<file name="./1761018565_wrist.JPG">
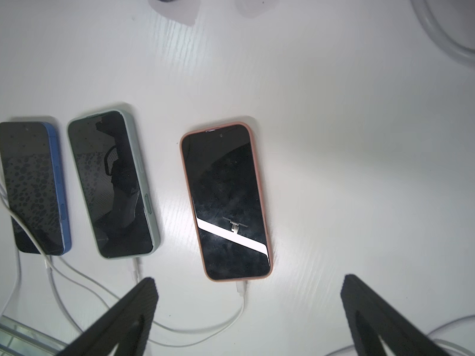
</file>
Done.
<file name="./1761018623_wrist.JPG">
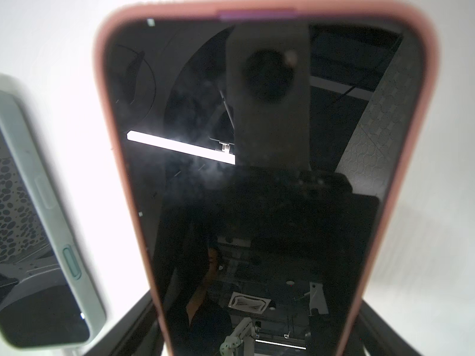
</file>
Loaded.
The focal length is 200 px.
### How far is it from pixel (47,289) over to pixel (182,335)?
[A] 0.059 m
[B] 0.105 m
B

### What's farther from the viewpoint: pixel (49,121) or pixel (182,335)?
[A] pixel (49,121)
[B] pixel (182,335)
A

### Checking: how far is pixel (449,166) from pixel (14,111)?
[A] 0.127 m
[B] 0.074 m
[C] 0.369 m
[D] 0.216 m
D

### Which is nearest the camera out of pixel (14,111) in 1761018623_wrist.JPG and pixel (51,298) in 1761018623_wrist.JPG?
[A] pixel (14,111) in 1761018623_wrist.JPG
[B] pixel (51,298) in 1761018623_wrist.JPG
A

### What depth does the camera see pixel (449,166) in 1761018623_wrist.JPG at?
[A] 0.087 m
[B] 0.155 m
A

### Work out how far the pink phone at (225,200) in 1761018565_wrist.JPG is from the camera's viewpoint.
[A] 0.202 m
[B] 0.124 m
A

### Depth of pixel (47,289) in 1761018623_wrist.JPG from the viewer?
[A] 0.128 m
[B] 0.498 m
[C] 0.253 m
A

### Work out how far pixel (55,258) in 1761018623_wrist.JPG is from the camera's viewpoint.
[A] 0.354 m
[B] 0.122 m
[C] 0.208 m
B

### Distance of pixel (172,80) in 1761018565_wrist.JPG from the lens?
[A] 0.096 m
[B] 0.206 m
B

